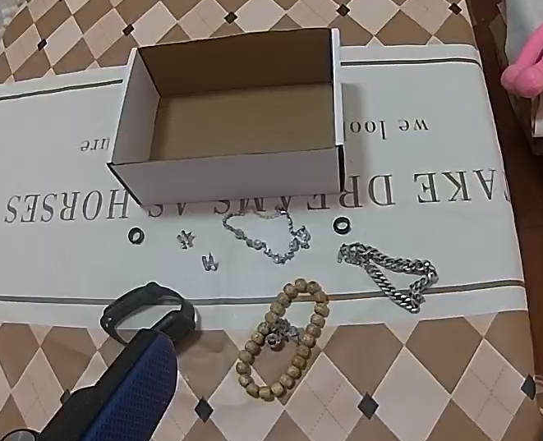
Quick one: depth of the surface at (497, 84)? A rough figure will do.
Maybe 97 centimeters.
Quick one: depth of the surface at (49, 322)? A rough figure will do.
Maybe 41 centimeters.
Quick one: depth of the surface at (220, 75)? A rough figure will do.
Maybe 45 centimeters.
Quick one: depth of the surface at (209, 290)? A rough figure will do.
Maybe 40 centimeters.
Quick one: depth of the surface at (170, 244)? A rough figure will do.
Maybe 42 centimeters.
